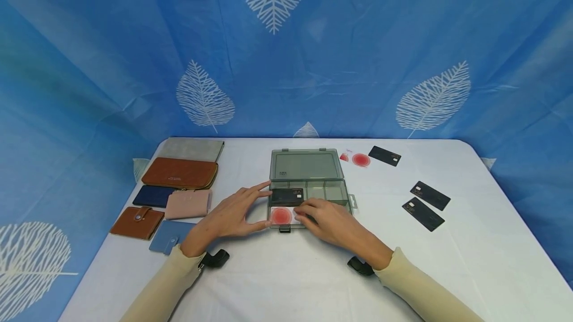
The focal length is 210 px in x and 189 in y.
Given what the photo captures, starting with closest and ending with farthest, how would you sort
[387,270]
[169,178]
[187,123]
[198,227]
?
[387,270] < [198,227] < [169,178] < [187,123]

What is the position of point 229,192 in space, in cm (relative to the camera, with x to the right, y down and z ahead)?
(-14.9, 9.3, 56.7)

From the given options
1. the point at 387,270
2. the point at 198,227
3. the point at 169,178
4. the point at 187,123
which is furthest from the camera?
the point at 187,123

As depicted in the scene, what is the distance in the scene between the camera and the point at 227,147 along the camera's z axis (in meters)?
0.67

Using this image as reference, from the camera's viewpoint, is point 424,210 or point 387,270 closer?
point 387,270

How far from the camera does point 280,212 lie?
0.52 m

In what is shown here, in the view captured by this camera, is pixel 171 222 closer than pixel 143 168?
Yes

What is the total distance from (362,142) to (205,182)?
495 millimetres

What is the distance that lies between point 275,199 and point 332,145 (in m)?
0.27

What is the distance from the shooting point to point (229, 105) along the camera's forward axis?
586 mm

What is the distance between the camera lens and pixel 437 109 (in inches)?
22.48

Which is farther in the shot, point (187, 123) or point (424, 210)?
point (187, 123)

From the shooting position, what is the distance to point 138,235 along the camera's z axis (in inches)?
19.59

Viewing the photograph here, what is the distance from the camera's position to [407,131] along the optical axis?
65.9 centimetres

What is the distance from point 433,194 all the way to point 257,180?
47.0 cm

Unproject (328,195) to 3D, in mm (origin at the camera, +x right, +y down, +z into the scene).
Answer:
(117, 103, 558)

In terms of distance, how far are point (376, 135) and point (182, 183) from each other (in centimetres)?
61.3

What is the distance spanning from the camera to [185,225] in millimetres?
509

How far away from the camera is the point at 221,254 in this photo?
447 mm

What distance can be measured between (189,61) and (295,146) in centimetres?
37.4

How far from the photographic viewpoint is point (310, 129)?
0.68 meters

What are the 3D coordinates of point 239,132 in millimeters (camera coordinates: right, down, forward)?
(-149, -107, 694)

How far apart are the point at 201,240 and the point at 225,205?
9.3 cm
